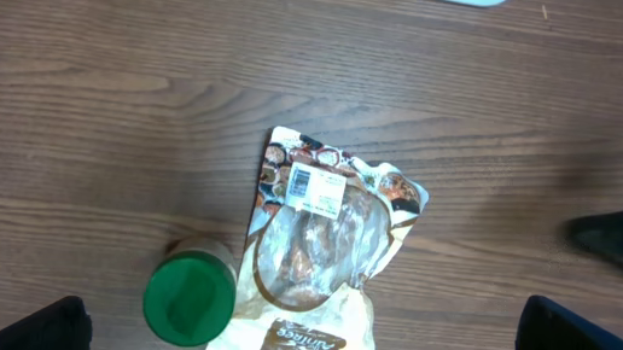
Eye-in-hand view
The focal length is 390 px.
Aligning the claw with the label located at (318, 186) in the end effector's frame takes 30 millimeters right and 83 millimeters down.
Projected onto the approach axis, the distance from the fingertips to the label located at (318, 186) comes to 236 millimeters.
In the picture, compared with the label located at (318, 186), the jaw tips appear lower.
